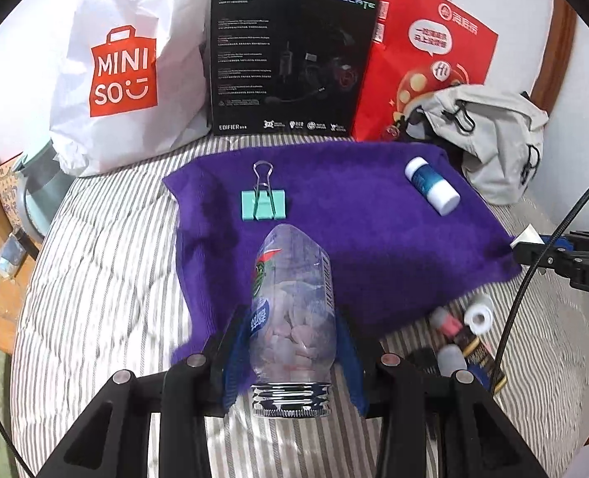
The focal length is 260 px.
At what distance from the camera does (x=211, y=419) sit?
0.14 metres

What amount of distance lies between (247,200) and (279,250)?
0.13 metres

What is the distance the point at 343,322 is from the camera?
98 mm

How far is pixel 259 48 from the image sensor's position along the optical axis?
252 millimetres

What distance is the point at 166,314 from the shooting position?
0.18 m

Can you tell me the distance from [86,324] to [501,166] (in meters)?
0.53

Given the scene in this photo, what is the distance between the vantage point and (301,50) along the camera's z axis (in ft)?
0.85

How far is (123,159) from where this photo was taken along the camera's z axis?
0.27 metres

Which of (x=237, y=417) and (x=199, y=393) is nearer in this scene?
(x=199, y=393)

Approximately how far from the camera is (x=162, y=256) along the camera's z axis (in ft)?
0.70

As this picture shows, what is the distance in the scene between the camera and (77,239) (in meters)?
0.21

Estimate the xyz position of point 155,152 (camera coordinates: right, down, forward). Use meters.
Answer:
(-0.181, -0.114, 0.285)

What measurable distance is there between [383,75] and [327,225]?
9.27 inches

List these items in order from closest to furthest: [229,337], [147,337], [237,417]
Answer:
[229,337] → [237,417] → [147,337]

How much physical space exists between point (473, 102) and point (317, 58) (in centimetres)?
21.7

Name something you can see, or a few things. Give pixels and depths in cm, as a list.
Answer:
- purple towel (363, 228): 24.9 cm
- teal binder clip (264, 204): 23.8 cm
- black box (288, 58): 26.8 cm
- red bag (426, 54): 25.0 cm
- blue-and-white bottle (432, 186): 27.1 cm
- white Miniso bag (126, 66): 17.6 cm

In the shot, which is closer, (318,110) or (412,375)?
(412,375)

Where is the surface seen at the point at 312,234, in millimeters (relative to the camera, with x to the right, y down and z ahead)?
(17, -4, 238)
